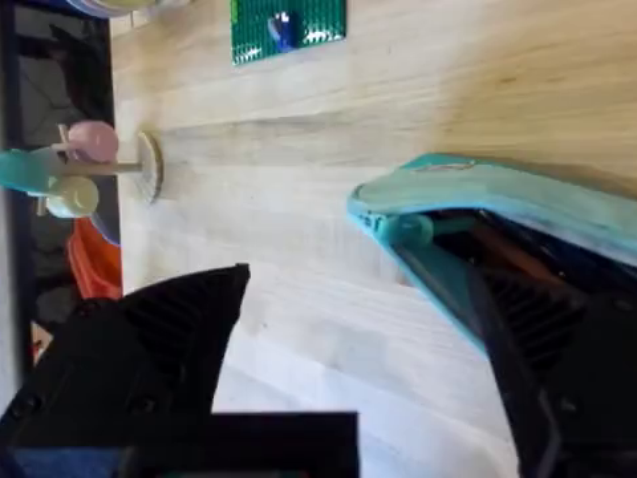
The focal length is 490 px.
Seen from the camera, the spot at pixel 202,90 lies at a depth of 56 cm.
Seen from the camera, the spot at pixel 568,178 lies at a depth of 27 cm.
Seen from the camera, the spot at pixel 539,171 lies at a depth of 29 cm.
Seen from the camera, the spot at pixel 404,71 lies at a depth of 35 cm.
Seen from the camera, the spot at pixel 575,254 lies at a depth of 24 cm.
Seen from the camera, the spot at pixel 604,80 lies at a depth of 26 cm.
